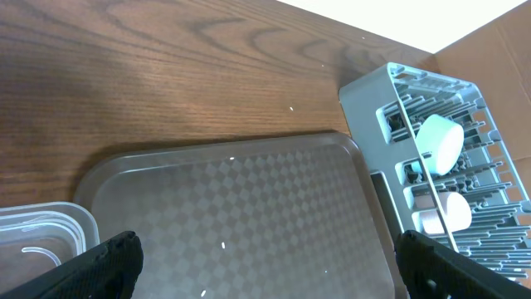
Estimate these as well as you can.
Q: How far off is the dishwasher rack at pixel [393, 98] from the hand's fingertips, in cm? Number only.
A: 41.6
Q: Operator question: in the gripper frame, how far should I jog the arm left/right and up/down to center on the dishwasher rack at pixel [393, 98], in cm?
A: right by 20.5; down by 4.5
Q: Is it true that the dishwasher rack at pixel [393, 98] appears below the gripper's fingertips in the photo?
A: no
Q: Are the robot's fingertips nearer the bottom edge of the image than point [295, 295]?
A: no
